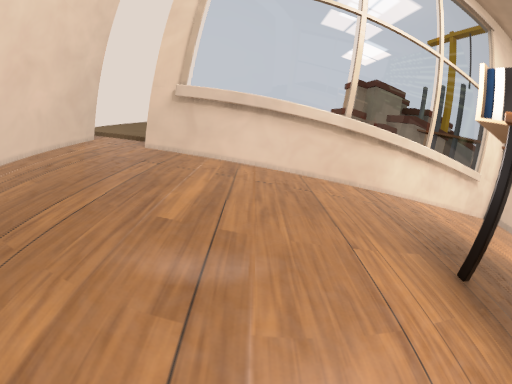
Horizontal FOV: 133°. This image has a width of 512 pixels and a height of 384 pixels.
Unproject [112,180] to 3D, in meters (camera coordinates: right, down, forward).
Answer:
(-0.720, -0.058, 0.946)

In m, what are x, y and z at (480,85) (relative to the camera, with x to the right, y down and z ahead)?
(1.240, -0.588, 0.655)

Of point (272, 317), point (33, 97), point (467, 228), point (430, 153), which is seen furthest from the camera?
point (430, 153)

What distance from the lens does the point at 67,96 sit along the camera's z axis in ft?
4.063

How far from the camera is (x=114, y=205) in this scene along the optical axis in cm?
72.8

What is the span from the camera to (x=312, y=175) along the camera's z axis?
1.874 meters

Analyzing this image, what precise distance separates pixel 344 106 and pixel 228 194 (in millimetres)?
6274

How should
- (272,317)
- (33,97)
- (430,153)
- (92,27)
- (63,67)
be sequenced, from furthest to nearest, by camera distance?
(430,153) → (92,27) → (63,67) → (33,97) → (272,317)

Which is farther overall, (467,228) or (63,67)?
(467,228)

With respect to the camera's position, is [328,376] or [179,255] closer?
[328,376]

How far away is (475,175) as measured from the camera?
5.871 ft

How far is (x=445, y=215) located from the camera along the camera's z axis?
165.2 cm

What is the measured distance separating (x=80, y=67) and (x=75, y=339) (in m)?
2.070

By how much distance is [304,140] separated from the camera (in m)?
1.778

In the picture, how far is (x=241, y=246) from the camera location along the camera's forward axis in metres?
0.675

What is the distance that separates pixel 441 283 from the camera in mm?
589

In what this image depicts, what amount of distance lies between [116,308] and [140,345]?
102 mm

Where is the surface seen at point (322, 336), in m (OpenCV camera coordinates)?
(0.141, 0.307, 0.384)

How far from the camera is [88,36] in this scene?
118.4cm

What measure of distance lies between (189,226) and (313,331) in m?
0.512

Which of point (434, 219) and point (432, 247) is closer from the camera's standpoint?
point (432, 247)

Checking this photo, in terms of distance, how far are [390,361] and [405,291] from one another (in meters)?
0.310

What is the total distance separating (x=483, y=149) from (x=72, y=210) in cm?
380.8
